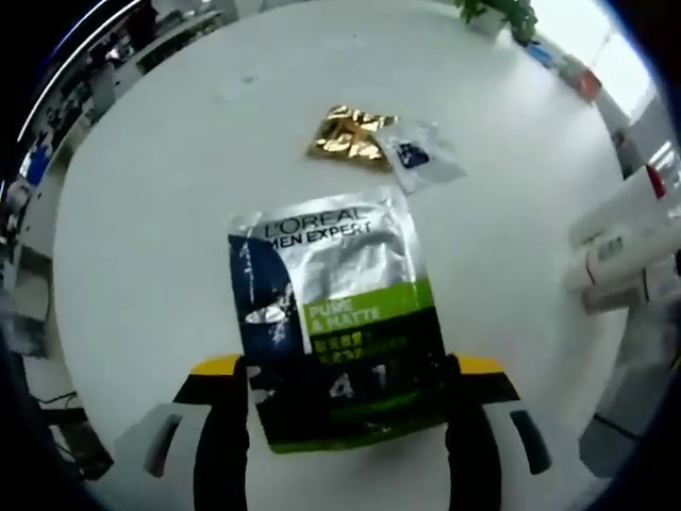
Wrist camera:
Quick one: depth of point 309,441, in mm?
Approximately 101mm.
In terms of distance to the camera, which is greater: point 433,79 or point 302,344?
Point 433,79, it's more distant.
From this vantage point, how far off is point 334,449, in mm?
Estimated at 99mm.
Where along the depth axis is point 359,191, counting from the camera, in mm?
148mm or so.
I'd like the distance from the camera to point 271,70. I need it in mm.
I'd estimate 202mm.
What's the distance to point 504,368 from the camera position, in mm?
That's 113mm.
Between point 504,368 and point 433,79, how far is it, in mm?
Close to 305mm.
